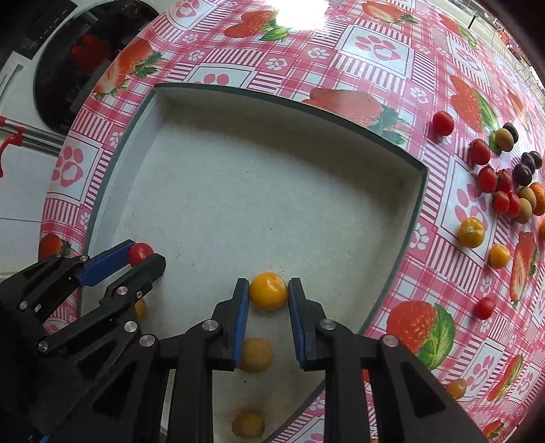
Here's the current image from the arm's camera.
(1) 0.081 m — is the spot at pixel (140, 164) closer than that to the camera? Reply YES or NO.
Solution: NO
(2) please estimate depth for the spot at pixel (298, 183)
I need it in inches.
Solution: 5.2 in
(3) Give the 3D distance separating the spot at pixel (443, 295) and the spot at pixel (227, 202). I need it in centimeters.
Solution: 17.5 cm
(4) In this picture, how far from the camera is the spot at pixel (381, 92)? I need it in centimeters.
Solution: 12.4 cm
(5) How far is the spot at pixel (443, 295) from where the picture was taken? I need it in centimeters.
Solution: 11.1 cm
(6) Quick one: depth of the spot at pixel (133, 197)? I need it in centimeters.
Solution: 15.8 cm
